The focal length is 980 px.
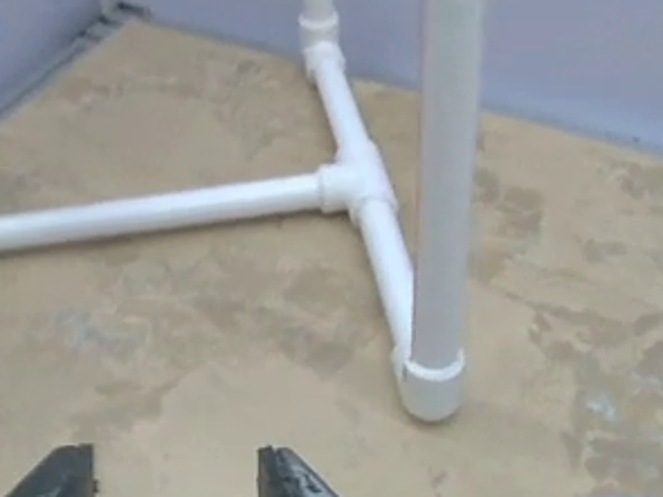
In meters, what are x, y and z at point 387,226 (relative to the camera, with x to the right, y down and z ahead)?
(0.035, -0.014, 0.666)

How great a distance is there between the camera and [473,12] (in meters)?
0.40

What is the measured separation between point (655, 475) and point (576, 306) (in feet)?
0.42

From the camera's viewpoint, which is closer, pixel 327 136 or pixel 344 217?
pixel 344 217

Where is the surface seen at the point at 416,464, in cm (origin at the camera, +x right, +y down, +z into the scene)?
(4.6, 12.2, 55.7)

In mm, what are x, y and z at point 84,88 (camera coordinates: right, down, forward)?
(-219, -141, 849)

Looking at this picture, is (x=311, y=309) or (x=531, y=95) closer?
(x=311, y=309)

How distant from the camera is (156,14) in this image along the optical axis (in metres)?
0.96

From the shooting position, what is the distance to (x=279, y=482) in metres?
0.13

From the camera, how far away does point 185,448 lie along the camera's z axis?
0.57 metres

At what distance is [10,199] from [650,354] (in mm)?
470

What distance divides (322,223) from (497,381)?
18.0cm

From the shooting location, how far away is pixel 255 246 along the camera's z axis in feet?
2.27

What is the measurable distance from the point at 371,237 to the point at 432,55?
0.26m

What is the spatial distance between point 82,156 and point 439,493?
1.342 ft

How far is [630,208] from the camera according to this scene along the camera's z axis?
714mm

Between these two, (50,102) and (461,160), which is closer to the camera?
(461,160)

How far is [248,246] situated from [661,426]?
28.9cm

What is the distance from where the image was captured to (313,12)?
81.1cm

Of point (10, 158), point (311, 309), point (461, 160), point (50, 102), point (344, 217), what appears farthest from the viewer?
point (50, 102)

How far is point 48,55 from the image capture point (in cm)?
94.2

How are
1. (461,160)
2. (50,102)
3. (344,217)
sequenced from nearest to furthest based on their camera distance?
(461,160) < (344,217) < (50,102)

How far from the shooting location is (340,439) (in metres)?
0.57
